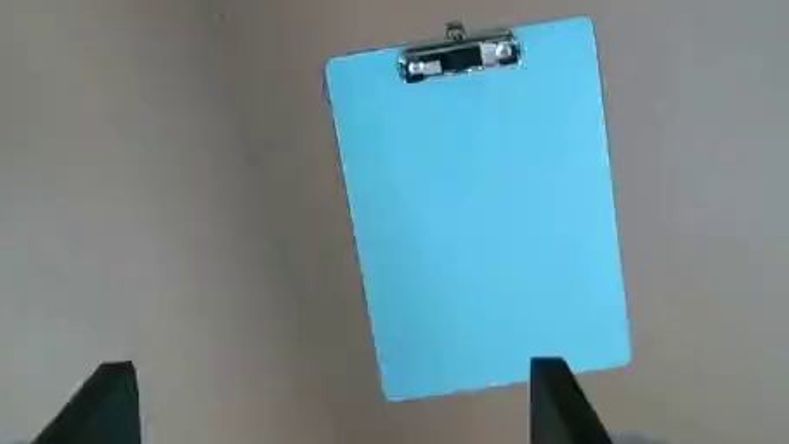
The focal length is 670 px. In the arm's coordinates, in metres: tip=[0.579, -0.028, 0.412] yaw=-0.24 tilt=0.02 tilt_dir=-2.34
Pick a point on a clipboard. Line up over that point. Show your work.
Clipboard: pixel (472, 143)
Going straight down, the gripper lands at: (372, 129)
Gap right in the image ≈ 0.083 m
Gap up in the image ≈ -0.012 m
Image right, in the arm's axes = (cos(yaw), sin(yaw)) = (cos(-0.24), sin(-0.24)) = (0.971, -0.238)
Image up, in the arm's axes = (-sin(yaw), cos(yaw)) = (0.238, 0.971)
Move = gap right * image right + gap up * image up = 0.083 * (0.971, -0.238) + (-0.012) * (0.238, 0.971) = (0.078, -0.031) m
Goal = tip + move = (0.579, -0.028) + (0.078, -0.031) = (0.657, -0.059) m
Distance to move = sqrt(0.078^2 + (-0.031)^2) = 0.084 m
Lined up to begin with (within 0.02 m)? 0.084 >= 0.02, so no
